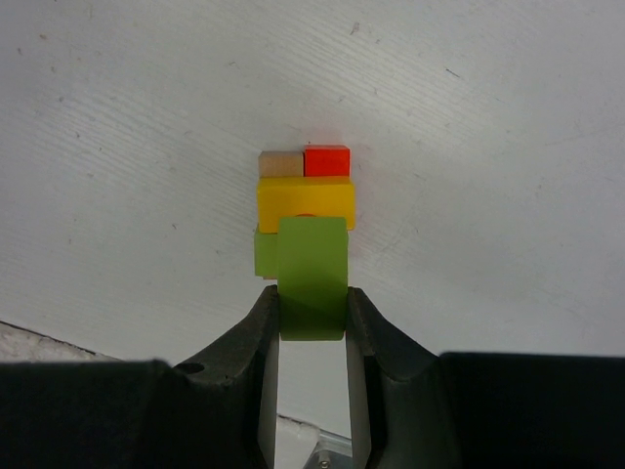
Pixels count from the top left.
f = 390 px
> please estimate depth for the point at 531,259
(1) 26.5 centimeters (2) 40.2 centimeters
1
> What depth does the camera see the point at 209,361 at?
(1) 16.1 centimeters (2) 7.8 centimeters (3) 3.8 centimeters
2
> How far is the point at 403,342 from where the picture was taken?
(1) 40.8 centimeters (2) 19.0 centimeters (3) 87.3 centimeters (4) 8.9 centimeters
4
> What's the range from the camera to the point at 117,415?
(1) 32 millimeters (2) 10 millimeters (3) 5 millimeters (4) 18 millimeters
1
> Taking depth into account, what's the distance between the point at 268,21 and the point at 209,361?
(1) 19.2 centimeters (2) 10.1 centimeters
1
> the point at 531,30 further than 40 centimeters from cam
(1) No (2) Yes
1
